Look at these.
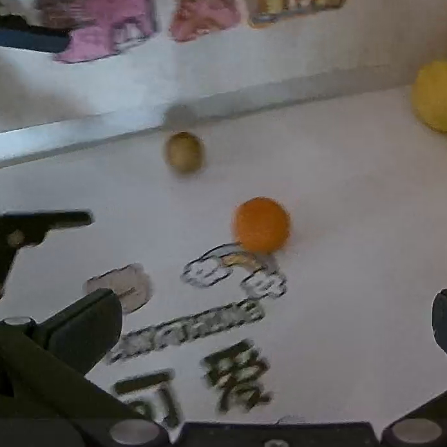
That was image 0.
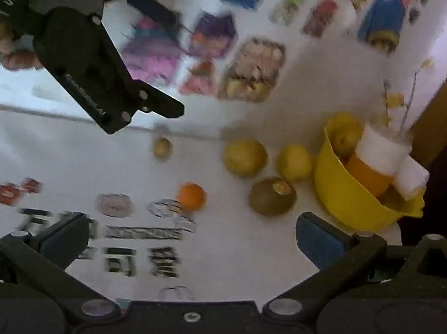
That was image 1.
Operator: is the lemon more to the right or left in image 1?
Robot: Right.
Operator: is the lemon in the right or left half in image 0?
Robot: Right.
